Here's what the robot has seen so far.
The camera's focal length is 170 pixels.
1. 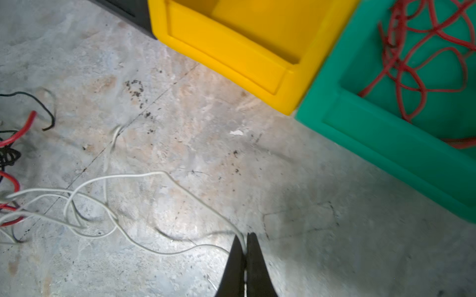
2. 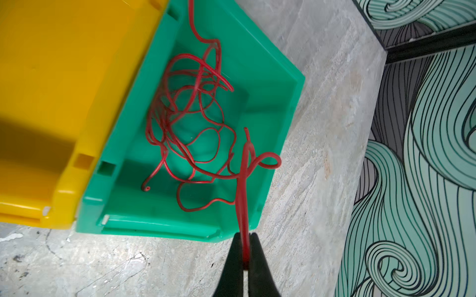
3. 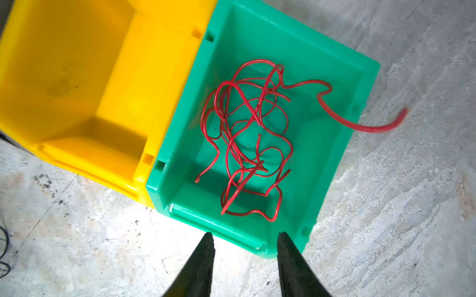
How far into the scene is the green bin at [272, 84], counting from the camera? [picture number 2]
16.9 cm.

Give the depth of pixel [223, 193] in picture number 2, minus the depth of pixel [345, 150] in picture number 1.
5.7 cm.

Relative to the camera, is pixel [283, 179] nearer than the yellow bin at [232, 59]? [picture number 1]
No.

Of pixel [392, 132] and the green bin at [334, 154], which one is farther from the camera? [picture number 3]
Pixel [392, 132].

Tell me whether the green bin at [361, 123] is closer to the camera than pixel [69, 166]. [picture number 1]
Yes.

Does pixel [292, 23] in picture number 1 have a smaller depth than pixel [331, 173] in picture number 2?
Yes.

